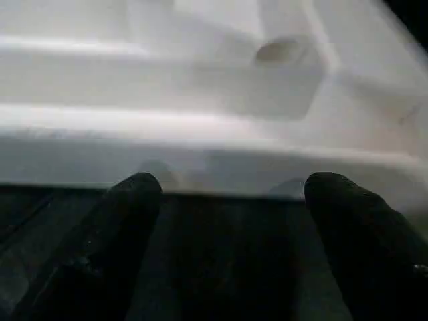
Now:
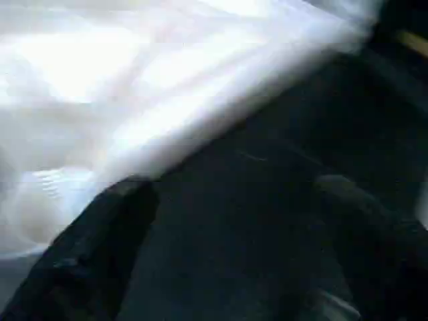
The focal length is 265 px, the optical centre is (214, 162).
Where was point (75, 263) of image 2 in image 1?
on the gripper
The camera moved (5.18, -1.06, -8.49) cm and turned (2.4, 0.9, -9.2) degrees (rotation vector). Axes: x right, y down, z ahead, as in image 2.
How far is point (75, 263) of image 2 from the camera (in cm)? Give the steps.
In image 1: it moves with the camera, so can't triangulate
Depth ≈ 5.7 cm
